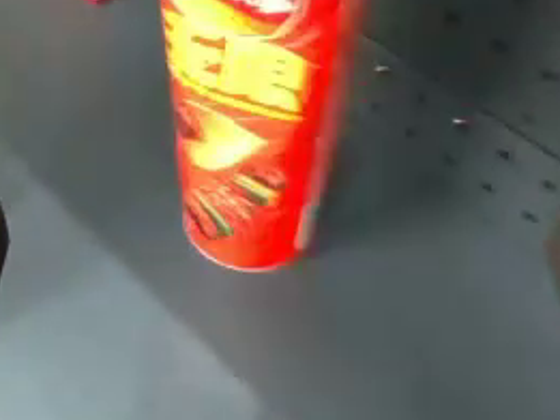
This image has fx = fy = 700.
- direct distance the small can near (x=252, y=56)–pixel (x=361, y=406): 175mm
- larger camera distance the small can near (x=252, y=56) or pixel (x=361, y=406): pixel (x=361, y=406)
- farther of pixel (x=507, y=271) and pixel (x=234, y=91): pixel (x=507, y=271)
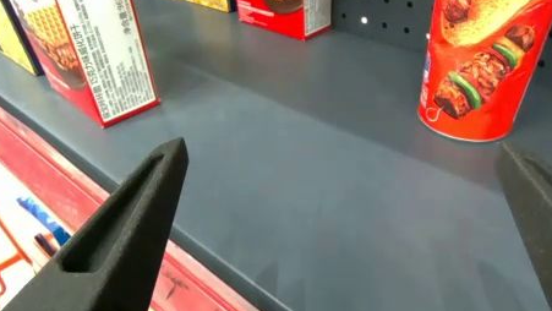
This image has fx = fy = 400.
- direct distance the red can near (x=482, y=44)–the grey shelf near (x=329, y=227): 155mm
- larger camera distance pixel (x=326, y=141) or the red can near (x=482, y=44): pixel (x=326, y=141)
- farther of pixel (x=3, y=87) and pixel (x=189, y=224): pixel (x=3, y=87)
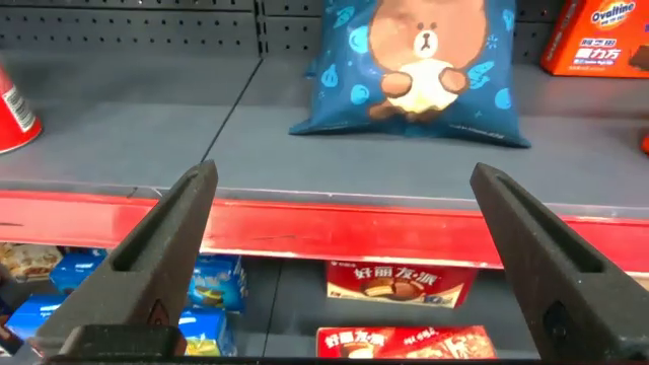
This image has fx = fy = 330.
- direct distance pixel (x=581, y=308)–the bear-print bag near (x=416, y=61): 242mm
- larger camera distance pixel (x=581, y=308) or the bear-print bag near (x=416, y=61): the bear-print bag near (x=416, y=61)
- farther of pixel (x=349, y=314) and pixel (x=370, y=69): pixel (x=349, y=314)
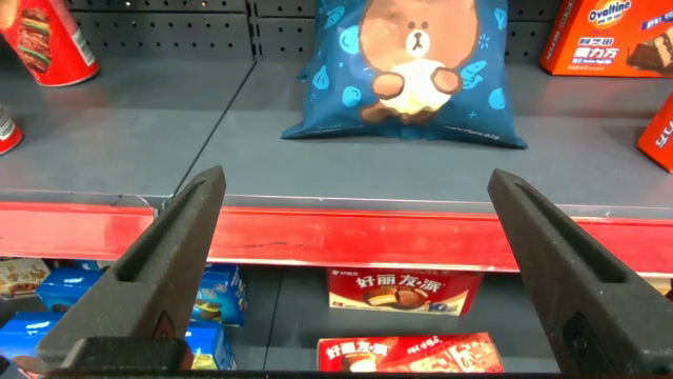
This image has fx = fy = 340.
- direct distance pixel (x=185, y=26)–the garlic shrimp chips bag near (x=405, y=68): 331mm
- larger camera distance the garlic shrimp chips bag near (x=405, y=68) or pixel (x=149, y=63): pixel (x=149, y=63)
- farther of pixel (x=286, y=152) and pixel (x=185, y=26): pixel (x=185, y=26)
